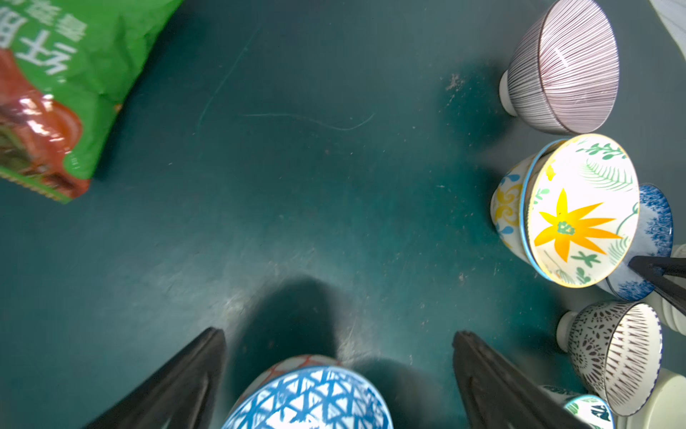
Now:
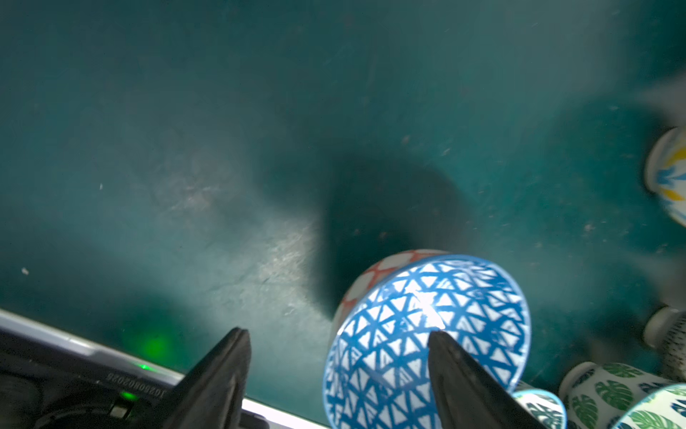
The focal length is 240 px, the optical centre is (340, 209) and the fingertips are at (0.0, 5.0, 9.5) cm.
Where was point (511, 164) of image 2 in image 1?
[371, 252]
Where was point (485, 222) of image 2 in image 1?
[365, 303]
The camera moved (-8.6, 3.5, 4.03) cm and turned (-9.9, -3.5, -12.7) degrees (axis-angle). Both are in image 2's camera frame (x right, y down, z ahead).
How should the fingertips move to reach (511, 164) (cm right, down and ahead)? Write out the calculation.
Match in image 1: (371, 252)
Lens distortion: small
Corrected for the turn = (371, 252) rotated by (9.9, 3.5, 12.7) degrees = (380, 218)
Shift in x = 380 - 511 = -131 px
Pixels from centre = 380 - 340 = 40 px
Depth = (focal length · move right - pixels from centre · move ahead) / shift = (240 · (-8.6) - 40 · 4.03) / (-131) = (-2064 - 161.2) / (-131) = -2225.2 / (-131) = 17.0 cm
Right of the camera ≈ 12.2 cm
Down from the camera ≈ -2.9 cm
From the fingertips = (right, down, depth) - fingertips = (12.2, -2.9, 17.0) - (0.0, 5.0, 9.5) = (12.2, -7.9, 7.5) cm
Between the fingers? no
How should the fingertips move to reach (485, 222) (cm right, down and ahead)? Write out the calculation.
Match in image 1: (365, 303)
Lens distortion: small
Corrected for the turn = (365, 303) rotated by (9.9, 3.5, 12.7) degrees = (362, 263)
Shift in x = 362 - 485 = -123 px
Pixels from centre = 362 - 340 = 22 px
Depth = (focal length · move right - pixels from centre · move ahead) / shift = (240 · (-8.6) - 22 · 4.03) / (-123) = (-2064 - 88.66) / (-123) = -2152.66 / (-123) = 17.5 cm
Right of the camera = (x - centre x) · depth / focal length = (485 - 340) · 17.5 / 240 = 10.6 cm
Down from the camera = (y - centre y) · depth / focal length = (222 - 209) · 17.5 / 240 = 0.9 cm
From the fingertips = (right, down, depth) - fingertips = (10.6, 0.9, 17.5) - (0.0, 5.0, 9.5) = (10.6, -4.1, 8.0) cm
Between the fingers? no
